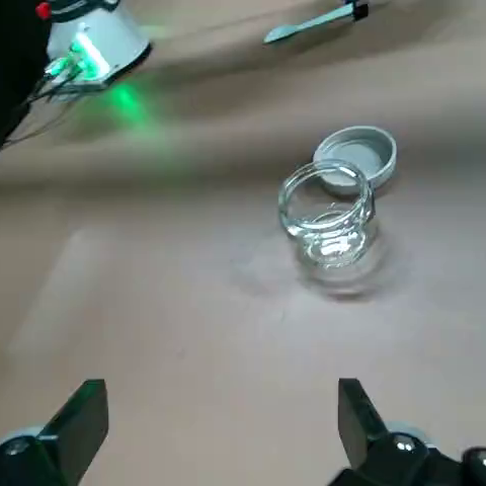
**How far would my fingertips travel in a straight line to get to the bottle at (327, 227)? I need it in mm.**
213 mm

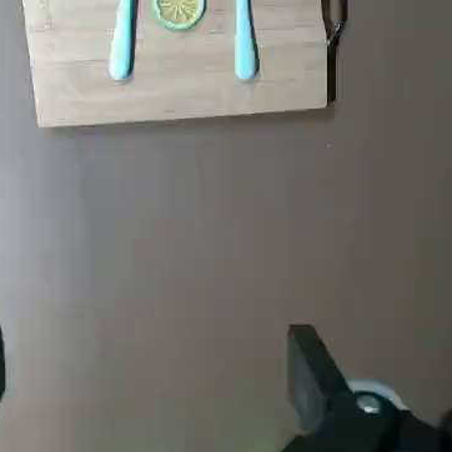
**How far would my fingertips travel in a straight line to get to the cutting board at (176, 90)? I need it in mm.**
419 mm

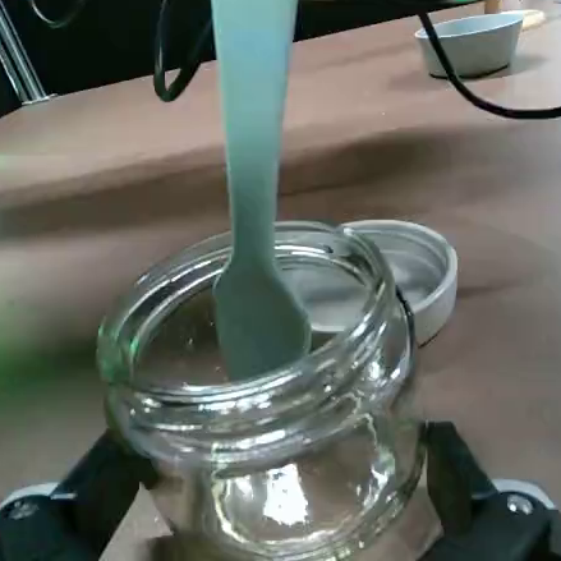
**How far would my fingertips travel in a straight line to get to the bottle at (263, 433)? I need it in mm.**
48 mm

